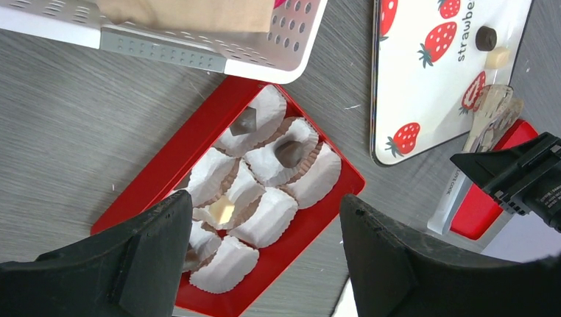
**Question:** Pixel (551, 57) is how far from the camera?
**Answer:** Maybe 0.550 meters.

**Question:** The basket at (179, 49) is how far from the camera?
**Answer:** Maybe 0.203 meters.

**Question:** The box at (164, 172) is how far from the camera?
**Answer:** Maybe 0.288 meters.

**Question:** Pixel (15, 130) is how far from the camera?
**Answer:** Maybe 0.252 meters.

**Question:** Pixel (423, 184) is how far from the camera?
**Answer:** Maybe 0.562 meters.

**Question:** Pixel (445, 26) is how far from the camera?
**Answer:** Maybe 0.407 meters.

